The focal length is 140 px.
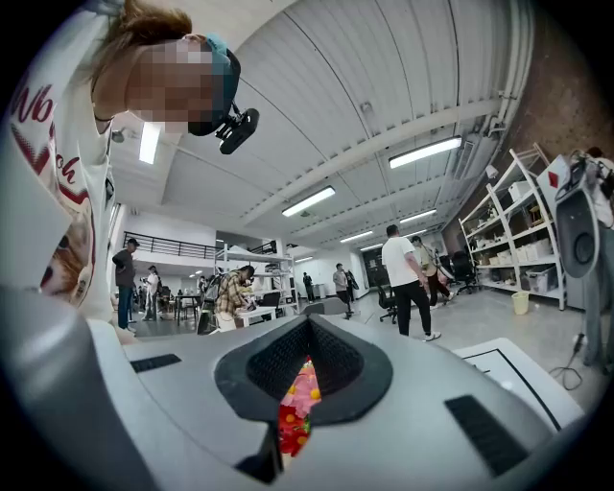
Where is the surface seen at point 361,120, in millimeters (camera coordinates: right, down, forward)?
(698, -1660, 1528)

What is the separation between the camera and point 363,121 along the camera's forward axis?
153.5 cm

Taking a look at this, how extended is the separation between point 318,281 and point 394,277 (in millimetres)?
3353

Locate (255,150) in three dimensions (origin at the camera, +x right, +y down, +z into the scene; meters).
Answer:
(-0.783, -1.377, 1.832)

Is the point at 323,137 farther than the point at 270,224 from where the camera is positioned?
No

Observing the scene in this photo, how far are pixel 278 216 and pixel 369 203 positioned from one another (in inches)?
99.06

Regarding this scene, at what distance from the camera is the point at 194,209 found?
2.838 m

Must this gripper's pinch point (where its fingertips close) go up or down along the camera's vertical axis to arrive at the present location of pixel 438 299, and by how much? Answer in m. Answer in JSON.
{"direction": "down", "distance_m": 1.434}

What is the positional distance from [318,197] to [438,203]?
14.934ft

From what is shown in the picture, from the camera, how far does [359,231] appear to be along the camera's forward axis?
5.524 metres

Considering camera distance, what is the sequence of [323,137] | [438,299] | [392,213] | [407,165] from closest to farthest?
[323,137]
[407,165]
[438,299]
[392,213]

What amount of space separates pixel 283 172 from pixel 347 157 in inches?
43.81

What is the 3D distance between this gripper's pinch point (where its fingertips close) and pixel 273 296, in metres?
2.937

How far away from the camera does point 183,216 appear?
9.609 ft

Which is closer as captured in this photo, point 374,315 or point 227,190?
point 227,190

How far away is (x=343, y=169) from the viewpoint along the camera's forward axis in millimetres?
2480

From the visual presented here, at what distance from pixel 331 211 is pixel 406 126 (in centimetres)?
280.1

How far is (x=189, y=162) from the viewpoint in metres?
1.691

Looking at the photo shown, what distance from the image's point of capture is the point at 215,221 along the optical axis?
353.9 cm

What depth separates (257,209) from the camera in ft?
10.667

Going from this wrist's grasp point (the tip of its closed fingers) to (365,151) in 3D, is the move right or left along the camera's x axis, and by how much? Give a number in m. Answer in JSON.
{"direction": "right", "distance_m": 0.849}

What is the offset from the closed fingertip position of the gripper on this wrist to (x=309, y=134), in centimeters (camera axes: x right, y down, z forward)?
(1.1, -156.7, 161.8)

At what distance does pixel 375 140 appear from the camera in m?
1.768

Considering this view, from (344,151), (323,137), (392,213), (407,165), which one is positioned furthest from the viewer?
(392,213)

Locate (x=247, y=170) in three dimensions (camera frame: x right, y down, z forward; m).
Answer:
(-1.028, -1.243, 2.176)

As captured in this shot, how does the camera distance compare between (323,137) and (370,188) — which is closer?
(323,137)

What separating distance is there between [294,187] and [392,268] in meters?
2.159
